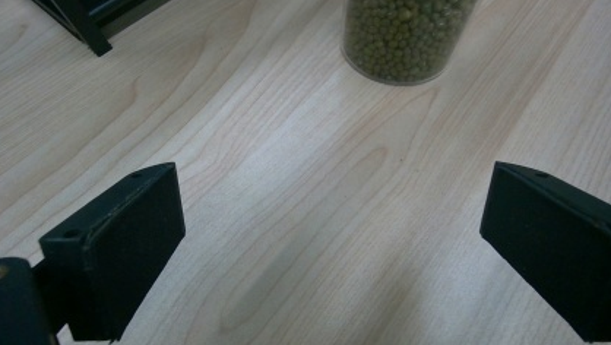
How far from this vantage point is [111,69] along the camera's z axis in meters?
0.129

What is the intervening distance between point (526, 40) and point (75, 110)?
18.6 centimetres

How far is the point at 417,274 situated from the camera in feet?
0.303

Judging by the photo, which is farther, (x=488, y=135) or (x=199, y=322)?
(x=488, y=135)

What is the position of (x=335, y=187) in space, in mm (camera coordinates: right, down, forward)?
(10, 5, 105)

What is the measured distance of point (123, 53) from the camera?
13.3 cm

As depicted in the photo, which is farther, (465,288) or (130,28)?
(130,28)

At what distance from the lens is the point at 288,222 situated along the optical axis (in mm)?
100

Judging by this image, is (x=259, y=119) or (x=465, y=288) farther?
(x=259, y=119)

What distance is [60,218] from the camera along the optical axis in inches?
3.91

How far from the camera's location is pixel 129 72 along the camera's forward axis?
128 millimetres

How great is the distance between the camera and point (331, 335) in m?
0.086

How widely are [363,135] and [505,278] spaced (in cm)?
6.2

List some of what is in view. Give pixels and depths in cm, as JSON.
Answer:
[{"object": "rack leg", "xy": [84, 25], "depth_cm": 12.4}, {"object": "jar", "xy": [407, 37], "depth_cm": 10.6}]

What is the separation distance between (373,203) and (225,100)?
67mm

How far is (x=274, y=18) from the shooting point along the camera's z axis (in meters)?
0.143

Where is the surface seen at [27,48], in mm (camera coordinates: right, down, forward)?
(-119, -53, 135)

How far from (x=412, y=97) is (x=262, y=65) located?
2.41 inches
